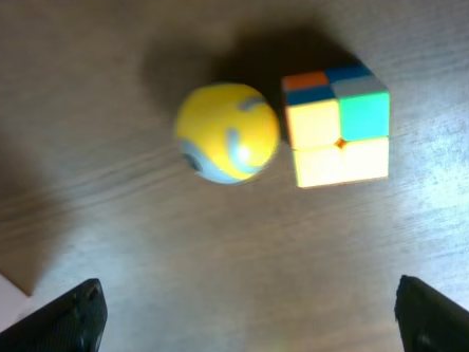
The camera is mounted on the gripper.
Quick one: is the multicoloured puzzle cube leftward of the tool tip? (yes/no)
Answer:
no
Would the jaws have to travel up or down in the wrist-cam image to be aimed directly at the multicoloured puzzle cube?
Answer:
up
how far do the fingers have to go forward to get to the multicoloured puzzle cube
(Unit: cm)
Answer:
9.1
